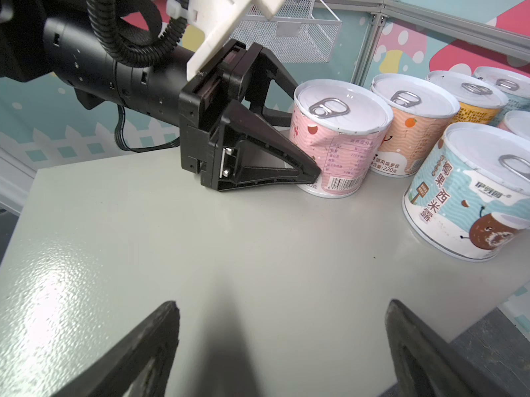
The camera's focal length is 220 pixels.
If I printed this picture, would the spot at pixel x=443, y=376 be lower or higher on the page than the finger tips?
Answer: lower
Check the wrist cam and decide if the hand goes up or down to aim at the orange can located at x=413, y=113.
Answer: up
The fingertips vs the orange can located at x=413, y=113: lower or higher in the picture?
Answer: lower
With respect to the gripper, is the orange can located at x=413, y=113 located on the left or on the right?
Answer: right
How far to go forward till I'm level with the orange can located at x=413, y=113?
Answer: roughly 11.7 cm
